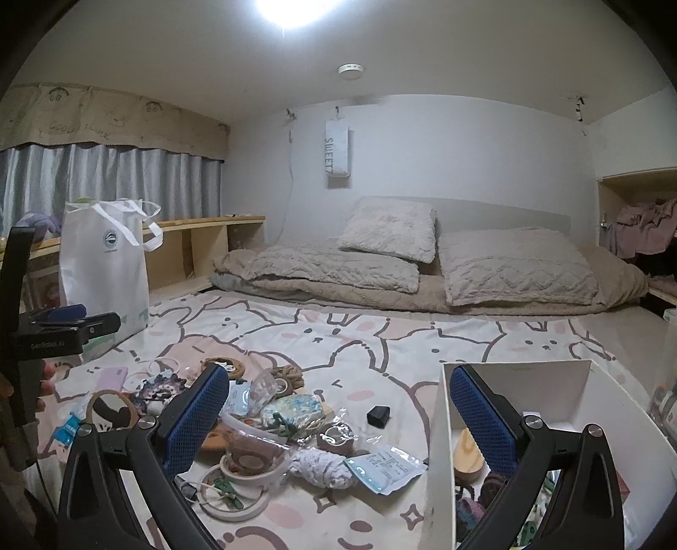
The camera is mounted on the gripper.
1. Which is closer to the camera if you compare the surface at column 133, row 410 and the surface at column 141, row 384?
surface at column 133, row 410
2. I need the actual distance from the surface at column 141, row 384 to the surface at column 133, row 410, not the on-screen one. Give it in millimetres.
149
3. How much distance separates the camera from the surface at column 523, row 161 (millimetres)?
952
